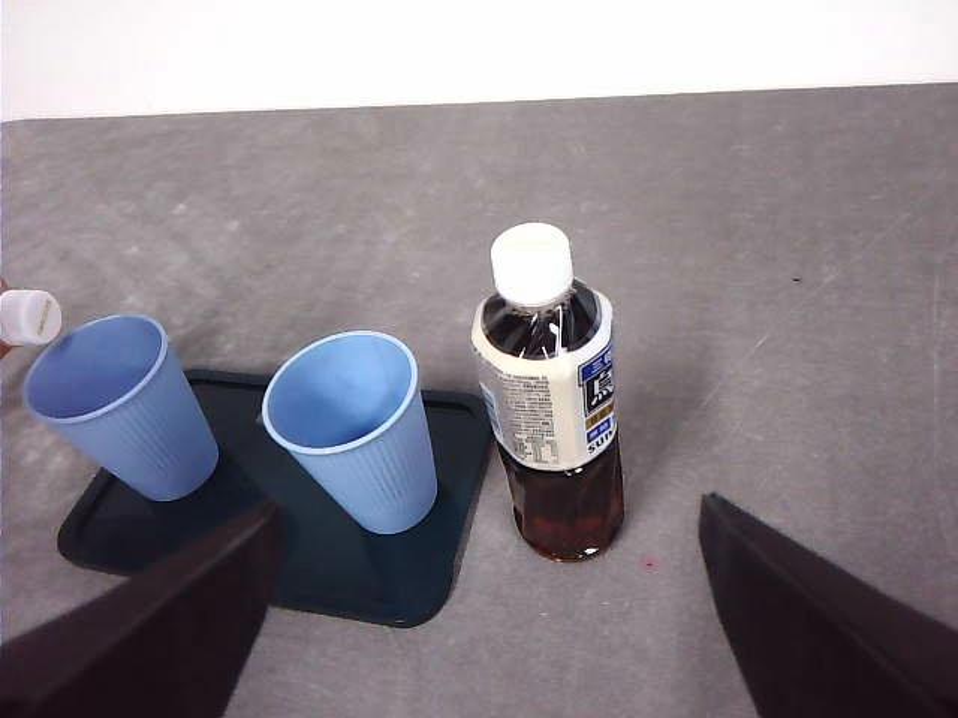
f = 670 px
In the left-right direction, how far is the label seen at column 550, row 407 from the fingers?
a: 24mm left b: 24mm right
=> b: 24mm right
in gripper frame, up/down to the dark tray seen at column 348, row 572?
a: 189mm up b: 189mm down
=> b: 189mm down
how far is the dark tray off the gripper centerline, left or right?
a: 84mm right b: 84mm left
=> b: 84mm left
How far ahead along the tool axis is the bottle seen at column 544, row 328 from the TCP?
a: 495mm b: 909mm c: 146mm d: 269mm
=> c: 146mm
Is the bottle seen at column 544, row 328 rightward of where the gripper currently is?
a: No b: Yes
=> b: Yes
Along the approach axis only, how far from the fingertips to the label seen at column 550, row 407?
a: 86mm b: 150mm
=> b: 150mm
